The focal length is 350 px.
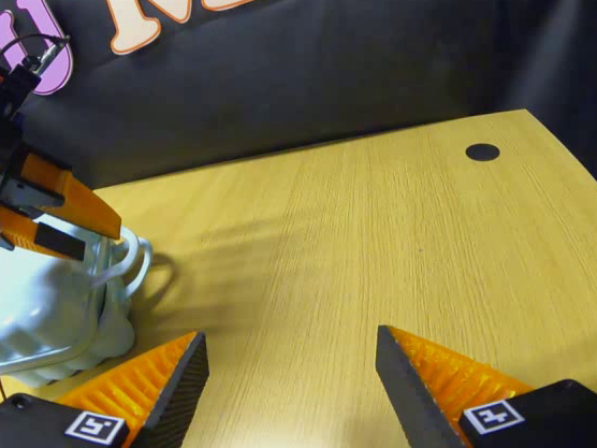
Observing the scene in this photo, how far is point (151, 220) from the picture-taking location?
638 millimetres

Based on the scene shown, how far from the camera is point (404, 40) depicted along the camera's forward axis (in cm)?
51.4

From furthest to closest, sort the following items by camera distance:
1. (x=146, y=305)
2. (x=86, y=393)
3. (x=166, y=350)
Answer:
(x=146, y=305) > (x=166, y=350) > (x=86, y=393)

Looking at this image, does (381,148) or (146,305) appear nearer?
(146,305)

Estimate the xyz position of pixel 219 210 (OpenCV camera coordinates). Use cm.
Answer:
(-13.8, -2.6, 59.8)

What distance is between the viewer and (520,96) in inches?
21.73

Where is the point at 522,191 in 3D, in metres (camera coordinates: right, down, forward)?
(0.308, -0.042, 0.404)

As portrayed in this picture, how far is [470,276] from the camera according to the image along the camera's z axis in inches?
13.17

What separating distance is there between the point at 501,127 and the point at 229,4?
567 millimetres

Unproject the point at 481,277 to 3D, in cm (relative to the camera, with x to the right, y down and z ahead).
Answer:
(19.3, 6.8, 32.8)

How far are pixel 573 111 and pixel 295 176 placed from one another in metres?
0.64

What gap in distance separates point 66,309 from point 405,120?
2.139 ft

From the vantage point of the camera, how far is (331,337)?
334mm

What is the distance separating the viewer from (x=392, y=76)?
567 millimetres

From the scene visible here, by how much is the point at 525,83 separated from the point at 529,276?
19.27 inches

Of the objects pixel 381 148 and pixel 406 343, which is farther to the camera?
pixel 381 148

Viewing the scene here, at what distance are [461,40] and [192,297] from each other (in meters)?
0.66

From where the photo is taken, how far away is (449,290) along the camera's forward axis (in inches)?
13.07

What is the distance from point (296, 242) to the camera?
1.559 feet

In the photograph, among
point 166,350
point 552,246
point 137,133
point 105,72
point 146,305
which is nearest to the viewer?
point 166,350

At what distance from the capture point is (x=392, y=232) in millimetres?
431

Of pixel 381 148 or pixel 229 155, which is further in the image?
pixel 229 155

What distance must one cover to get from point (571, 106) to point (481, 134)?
285 mm
